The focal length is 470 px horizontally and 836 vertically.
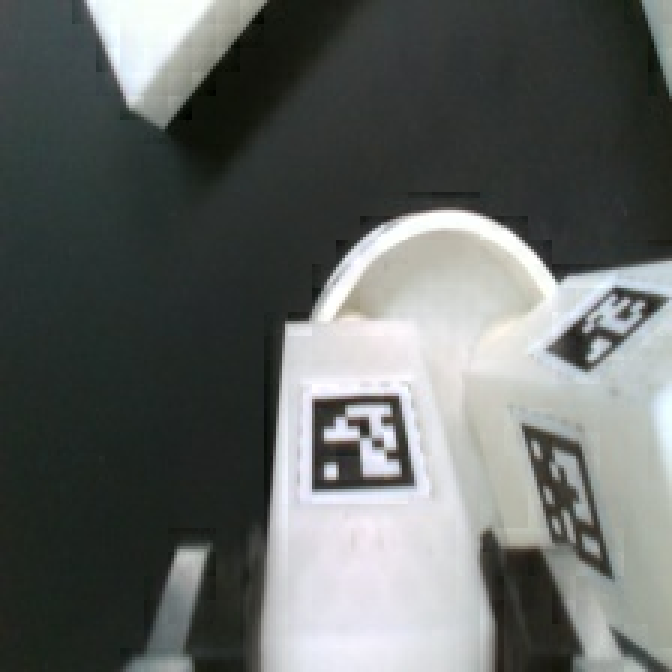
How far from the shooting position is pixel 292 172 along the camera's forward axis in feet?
0.529

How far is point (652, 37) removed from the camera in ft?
0.542

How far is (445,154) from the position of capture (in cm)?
16.4

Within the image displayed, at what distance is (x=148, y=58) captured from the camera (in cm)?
12.6

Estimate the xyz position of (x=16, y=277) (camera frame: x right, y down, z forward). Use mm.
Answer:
(-108, -10, 158)

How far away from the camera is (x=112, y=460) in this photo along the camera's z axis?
165 millimetres

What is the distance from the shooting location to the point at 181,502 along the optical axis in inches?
6.58

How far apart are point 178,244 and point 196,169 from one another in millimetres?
16

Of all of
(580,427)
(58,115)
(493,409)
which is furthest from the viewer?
(58,115)

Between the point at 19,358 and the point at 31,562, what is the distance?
41mm

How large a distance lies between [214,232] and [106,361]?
4.4 centimetres

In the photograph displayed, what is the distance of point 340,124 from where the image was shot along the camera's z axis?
0.529ft

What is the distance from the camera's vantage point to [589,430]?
9.6 centimetres

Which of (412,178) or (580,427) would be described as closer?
(580,427)

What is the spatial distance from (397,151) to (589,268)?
73 millimetres

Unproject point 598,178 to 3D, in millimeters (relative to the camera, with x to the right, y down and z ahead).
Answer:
(91, -30, 168)

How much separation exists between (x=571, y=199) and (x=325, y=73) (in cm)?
9.0

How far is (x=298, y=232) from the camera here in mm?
163

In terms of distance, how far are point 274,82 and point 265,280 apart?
37 mm

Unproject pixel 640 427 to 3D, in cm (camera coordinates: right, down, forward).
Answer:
(5.3, 1.0, 8.4)

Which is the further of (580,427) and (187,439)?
(187,439)

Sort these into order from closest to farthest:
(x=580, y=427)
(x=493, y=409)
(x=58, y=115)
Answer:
1. (x=580, y=427)
2. (x=493, y=409)
3. (x=58, y=115)

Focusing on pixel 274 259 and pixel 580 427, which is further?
pixel 274 259
